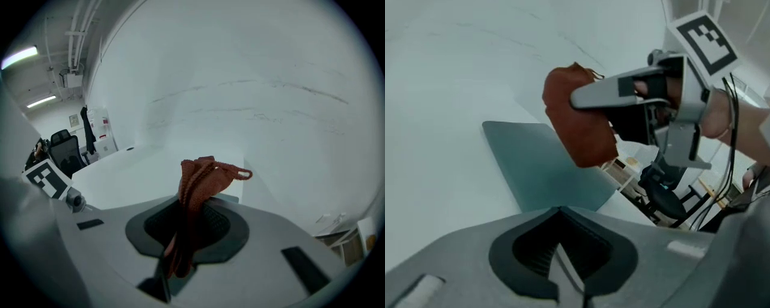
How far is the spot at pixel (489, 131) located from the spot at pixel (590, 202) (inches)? 7.4 inches
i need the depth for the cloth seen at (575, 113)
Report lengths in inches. 5.8 inches
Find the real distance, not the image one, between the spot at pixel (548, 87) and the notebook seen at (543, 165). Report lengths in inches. 4.4 inches
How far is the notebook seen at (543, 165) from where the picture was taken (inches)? 6.7 inches
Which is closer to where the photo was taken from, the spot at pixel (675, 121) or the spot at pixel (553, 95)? The spot at pixel (675, 121)
